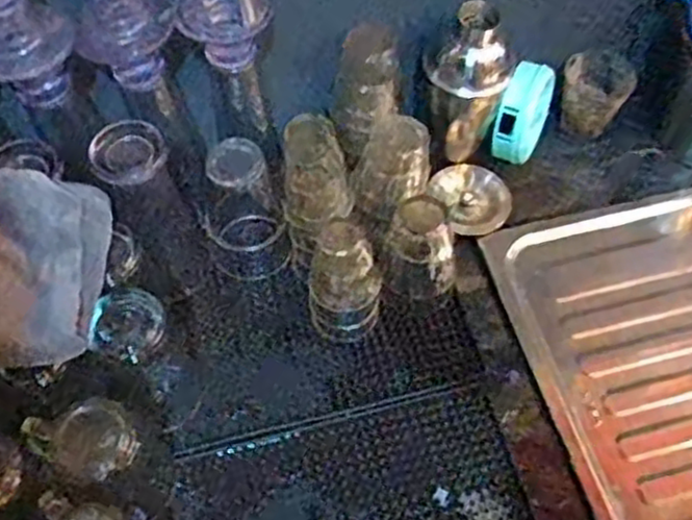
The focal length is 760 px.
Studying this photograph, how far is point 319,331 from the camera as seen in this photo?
71.2 cm

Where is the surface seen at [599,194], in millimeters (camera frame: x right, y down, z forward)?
(282, -73, 839)

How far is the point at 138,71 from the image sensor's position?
638 mm

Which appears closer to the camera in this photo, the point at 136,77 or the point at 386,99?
the point at 136,77

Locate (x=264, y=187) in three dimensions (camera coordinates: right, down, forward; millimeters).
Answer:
(-72, -65, 673)

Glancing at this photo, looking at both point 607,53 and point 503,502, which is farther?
point 607,53

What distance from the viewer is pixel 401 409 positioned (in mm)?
675

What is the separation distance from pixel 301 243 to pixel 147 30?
0.224 meters

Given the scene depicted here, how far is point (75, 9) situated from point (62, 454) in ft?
1.086

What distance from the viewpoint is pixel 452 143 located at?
2.652ft

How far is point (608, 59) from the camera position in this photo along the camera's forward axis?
0.799 meters

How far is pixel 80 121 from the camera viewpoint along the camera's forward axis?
2.217 ft

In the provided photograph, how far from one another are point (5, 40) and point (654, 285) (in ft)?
2.025

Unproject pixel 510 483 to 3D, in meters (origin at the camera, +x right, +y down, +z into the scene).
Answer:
(0.139, 0.188, 0.640)

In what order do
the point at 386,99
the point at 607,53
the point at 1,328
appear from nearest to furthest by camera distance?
the point at 1,328
the point at 386,99
the point at 607,53

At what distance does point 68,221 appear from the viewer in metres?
0.559

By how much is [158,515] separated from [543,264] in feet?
1.399

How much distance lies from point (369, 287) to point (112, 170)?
0.233 metres

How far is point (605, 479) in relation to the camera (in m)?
0.641

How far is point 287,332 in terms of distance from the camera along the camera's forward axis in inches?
28.15

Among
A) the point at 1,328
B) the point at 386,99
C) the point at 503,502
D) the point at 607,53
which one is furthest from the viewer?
the point at 607,53

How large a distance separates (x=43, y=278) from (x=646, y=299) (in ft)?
1.790
